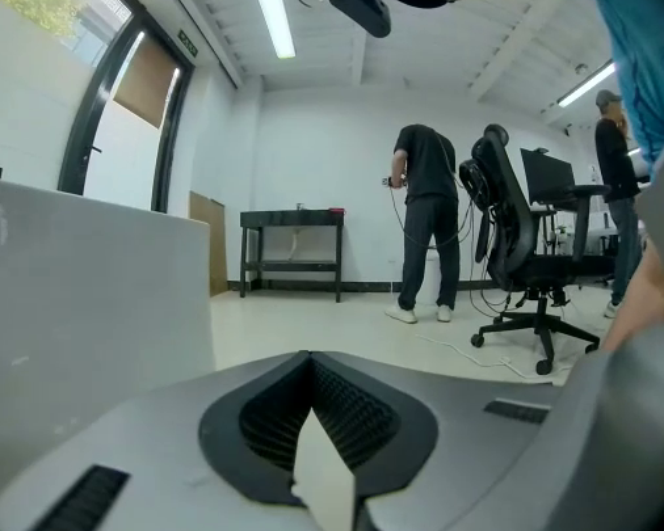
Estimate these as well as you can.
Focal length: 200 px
What is the direct line distance between the point at (197, 206) and the point at (316, 214) in meters? Leave out the unit.
Answer: 1.12
Quick one: depth of the point at (416, 173) in meters? Leave out the unit.
Answer: 1.19
How far from the camera would you say the point at (360, 283) is in meters? Leave out the unit.
Answer: 2.25
How far is the point at (316, 214) from me, looking through this camera in meters? Leave out the unit.
Answer: 1.71
Which is further off, the point at (436, 314) or the point at (377, 139)?
Answer: point at (377, 139)
Determine whether the point at (197, 206) is positioned farther from the camera than the point at (255, 123).
Answer: no
